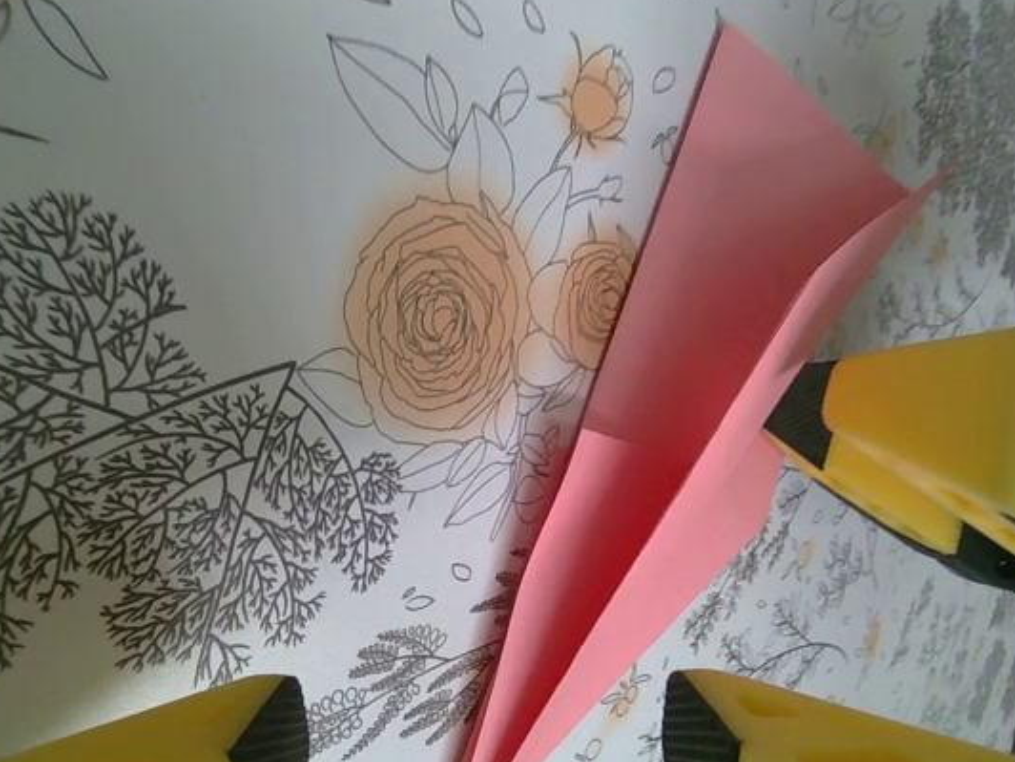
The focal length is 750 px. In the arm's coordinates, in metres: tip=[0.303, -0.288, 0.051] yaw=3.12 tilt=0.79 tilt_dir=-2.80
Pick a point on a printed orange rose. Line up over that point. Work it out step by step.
Printed orange rose: pixel (435, 317)
Spot straight below the gripper: (329, 617)
Gap right in the picture ≈ 0.022 m
Gap up in the picture ≈ 0.046 m
Picture right, in the arm's axes = (cos(yaw), sin(yaw)) = (cos(3.12), sin(3.12)) = (-1.000, 0.022)
Picture up, in the arm's axes = (-sin(yaw), cos(yaw)) = (-0.022, -1.000)
Move = gap right · picture right + gap up · picture up = 0.022 · (-1.000, 0.022) + 0.046 · (-0.022, -1.000) = (-0.023, -0.046) m
Target = tip + move = (0.303, -0.288) + (-0.023, -0.046) = (0.280, -0.334) m
Distance to move = √((-0.023)² + (-0.046)²) = 0.051 m
Already lined up (within 0.02 m)? 0.051 ≥ 0.02, so no
